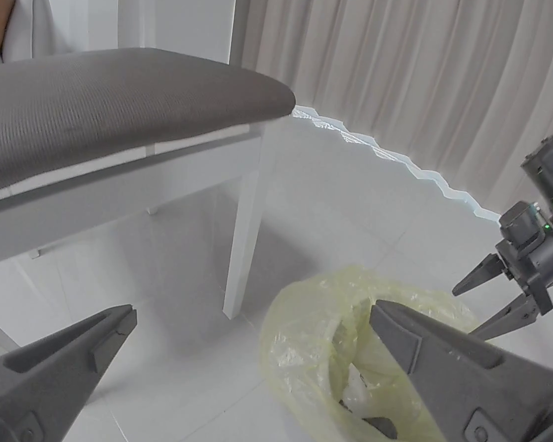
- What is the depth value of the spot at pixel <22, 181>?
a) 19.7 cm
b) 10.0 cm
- b
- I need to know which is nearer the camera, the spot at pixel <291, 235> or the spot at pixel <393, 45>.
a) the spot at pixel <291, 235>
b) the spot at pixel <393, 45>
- a
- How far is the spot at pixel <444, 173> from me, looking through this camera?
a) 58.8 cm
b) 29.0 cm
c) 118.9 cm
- c
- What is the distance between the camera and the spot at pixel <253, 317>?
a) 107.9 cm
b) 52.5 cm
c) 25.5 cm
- b
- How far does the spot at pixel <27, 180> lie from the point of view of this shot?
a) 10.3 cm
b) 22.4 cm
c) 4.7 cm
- a
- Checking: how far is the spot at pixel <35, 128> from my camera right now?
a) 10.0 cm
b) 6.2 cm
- a
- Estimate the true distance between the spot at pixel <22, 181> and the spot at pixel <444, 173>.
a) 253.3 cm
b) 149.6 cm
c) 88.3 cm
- b
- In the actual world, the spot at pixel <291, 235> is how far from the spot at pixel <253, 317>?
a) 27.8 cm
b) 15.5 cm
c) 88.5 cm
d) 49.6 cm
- a
